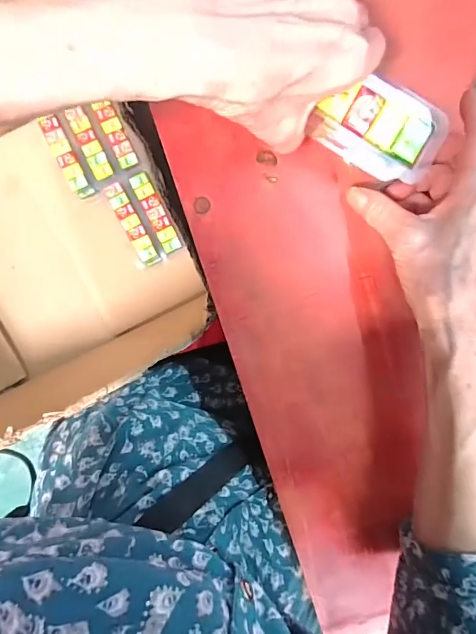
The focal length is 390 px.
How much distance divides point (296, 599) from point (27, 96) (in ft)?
1.304

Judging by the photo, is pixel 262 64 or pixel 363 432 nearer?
pixel 262 64

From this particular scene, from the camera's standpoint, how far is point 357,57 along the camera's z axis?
0.199 meters

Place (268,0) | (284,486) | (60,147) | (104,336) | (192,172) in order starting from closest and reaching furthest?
(268,0), (192,172), (284,486), (60,147), (104,336)

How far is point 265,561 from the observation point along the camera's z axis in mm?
318

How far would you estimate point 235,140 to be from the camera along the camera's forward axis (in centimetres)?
27.6

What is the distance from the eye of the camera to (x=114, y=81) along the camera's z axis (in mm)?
166

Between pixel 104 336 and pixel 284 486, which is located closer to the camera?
pixel 284 486

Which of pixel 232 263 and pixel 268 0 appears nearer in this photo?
pixel 268 0

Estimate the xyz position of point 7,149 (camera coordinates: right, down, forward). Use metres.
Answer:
(-0.339, -0.246, 0.579)

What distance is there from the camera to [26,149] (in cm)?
58.0

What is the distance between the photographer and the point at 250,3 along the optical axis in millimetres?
177

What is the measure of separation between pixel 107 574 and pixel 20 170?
0.598 meters

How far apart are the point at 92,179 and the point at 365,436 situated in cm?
51.1

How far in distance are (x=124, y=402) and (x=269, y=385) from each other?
145 millimetres

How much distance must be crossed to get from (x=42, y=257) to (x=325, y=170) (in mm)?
520

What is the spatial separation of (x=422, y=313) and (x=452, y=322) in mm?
18

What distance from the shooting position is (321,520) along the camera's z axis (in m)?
0.323

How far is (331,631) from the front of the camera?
0.335m

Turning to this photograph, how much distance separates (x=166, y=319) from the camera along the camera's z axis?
2.153 feet

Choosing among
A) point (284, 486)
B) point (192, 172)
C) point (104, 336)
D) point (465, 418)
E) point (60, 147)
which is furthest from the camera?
point (104, 336)

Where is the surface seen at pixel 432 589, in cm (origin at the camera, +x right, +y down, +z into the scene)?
(12.5, 17.5, 25.4)

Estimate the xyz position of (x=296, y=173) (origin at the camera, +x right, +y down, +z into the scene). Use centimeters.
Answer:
(4.2, -10.2, 28.0)
